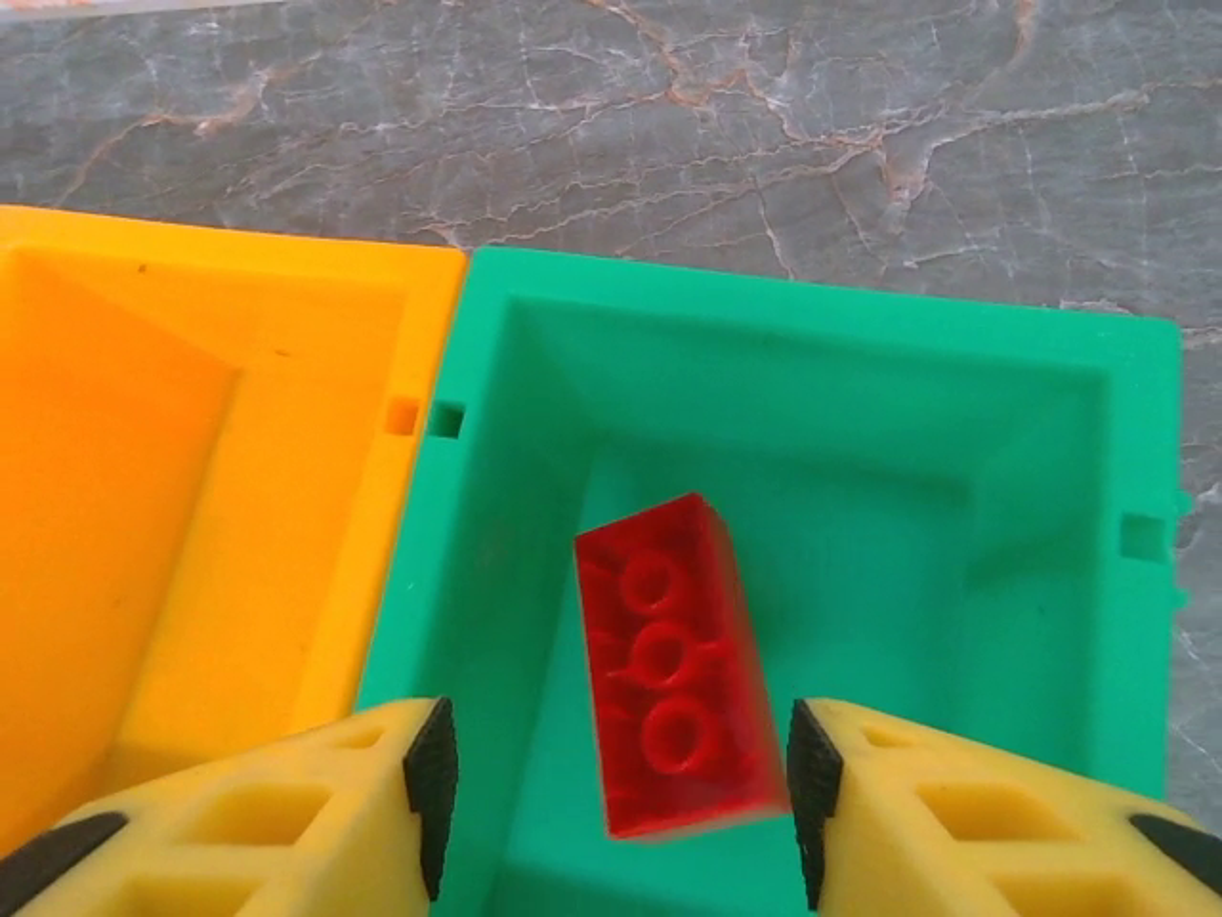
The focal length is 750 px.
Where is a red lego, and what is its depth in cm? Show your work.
Pixel: (690, 749)
Opposite edges: (649, 510), (699, 823)
Apparent size = √((699 - 649)² + (823 - 510)²) = 317 px
Real size ≈ 6.2 cm
Depth = focal length × real size / apparent size = 750 × 6.2 / 317 = 14.7 cm
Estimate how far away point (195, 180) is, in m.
0.267
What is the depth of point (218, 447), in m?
0.231
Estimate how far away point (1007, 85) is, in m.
0.215
